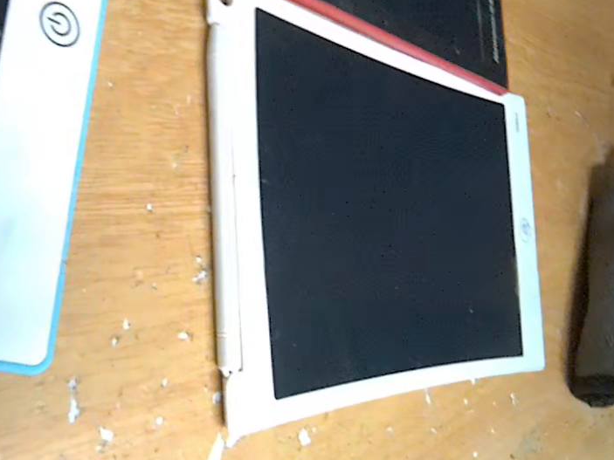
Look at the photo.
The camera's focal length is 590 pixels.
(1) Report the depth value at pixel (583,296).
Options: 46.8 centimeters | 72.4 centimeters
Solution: 46.8 centimeters
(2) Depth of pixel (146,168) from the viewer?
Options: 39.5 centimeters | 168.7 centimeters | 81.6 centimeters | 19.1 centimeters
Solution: 19.1 centimeters
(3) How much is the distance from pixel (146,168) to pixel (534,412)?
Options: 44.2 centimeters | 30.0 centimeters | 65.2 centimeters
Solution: 30.0 centimeters
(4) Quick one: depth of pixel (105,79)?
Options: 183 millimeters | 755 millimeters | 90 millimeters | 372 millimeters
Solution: 183 millimeters
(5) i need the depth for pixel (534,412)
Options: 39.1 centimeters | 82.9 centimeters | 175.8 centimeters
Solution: 39.1 centimeters
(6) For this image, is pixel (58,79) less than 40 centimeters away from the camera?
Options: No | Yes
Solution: Yes
